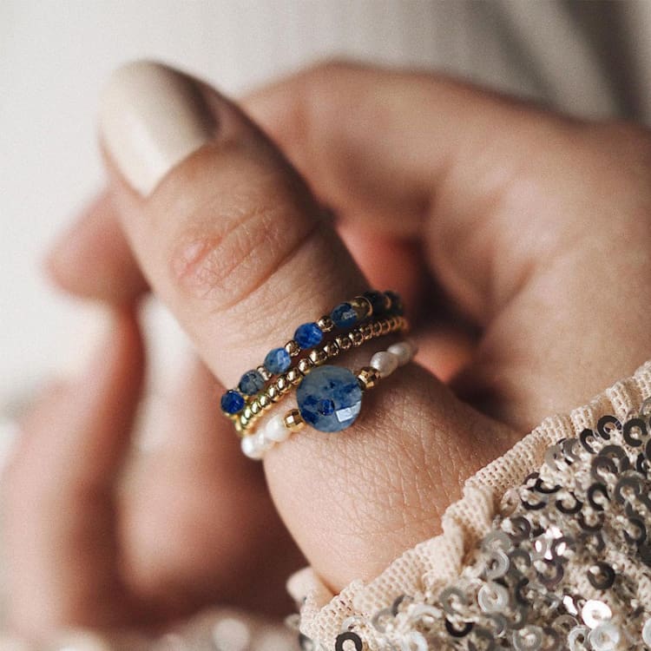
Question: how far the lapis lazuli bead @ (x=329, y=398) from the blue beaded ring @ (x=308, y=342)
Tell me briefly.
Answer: Roughly 0.3 inches.

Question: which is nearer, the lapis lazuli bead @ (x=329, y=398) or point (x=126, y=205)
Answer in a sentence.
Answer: The lapis lazuli bead @ (x=329, y=398) is nearer.

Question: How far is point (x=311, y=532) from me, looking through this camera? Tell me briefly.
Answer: Looks like 5.1 inches.

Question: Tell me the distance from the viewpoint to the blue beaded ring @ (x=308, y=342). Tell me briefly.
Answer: Roughly 4.9 inches from the viewpoint.

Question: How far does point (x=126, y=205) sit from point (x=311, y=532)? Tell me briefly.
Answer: About 1.8 inches.

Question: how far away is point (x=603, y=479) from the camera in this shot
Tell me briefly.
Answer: About 4.7 inches from the camera.

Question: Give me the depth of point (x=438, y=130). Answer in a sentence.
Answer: It's about 6.9 inches away.

